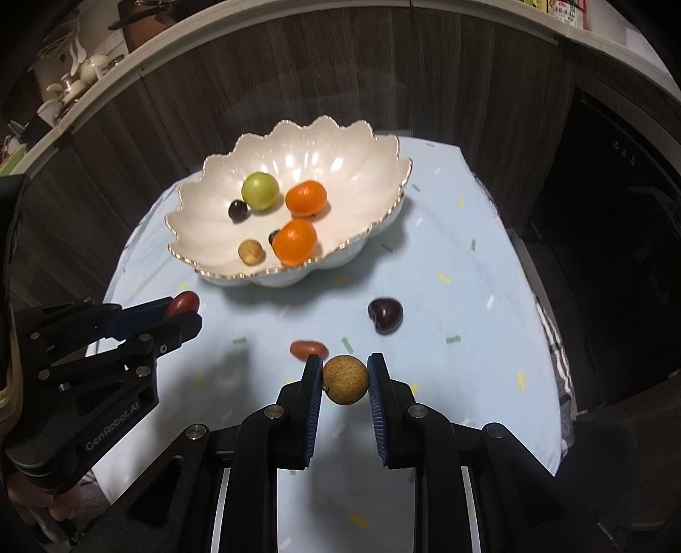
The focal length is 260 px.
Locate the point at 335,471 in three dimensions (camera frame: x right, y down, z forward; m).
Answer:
(-0.007, 0.134, 0.164)

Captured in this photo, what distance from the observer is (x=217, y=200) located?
31.9 cm

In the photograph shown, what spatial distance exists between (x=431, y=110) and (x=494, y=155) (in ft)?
0.716

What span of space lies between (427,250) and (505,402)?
6.54 inches

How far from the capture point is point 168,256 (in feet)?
1.007

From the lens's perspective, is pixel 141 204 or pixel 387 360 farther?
pixel 141 204

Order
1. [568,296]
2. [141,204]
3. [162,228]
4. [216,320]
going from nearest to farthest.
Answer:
[216,320] → [162,228] → [568,296] → [141,204]

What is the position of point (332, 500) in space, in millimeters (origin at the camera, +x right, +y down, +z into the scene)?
(-9, 154, 151)

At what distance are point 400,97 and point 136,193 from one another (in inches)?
31.44

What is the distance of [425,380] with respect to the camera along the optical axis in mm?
194

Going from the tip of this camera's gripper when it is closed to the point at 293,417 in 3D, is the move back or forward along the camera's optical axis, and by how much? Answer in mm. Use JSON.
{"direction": "back", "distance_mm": 54}

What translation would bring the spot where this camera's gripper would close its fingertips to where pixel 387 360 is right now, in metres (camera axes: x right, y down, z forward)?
(0.034, 0.018, 0.079)

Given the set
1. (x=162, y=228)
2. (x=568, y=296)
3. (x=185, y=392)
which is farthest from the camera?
(x=568, y=296)

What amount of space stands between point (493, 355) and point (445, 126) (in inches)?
21.50

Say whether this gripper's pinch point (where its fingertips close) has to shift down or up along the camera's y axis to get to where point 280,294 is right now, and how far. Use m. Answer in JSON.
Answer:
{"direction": "up", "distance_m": 0.035}

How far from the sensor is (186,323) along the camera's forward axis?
0.458 feet

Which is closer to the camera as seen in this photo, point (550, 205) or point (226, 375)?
point (226, 375)

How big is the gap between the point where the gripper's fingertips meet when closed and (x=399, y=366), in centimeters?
8.9

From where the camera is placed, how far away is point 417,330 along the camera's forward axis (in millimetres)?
217

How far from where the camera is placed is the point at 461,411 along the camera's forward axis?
0.175 metres

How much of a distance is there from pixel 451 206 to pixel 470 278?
10.7cm

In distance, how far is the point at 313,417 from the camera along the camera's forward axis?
3.20 inches

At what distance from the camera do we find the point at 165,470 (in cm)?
4.4

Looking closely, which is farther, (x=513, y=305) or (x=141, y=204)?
(x=141, y=204)

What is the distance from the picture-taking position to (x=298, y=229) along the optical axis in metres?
0.238

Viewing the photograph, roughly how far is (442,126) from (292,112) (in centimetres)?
34.4

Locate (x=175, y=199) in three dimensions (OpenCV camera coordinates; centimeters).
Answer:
(-30.6, -16.9, 38.3)
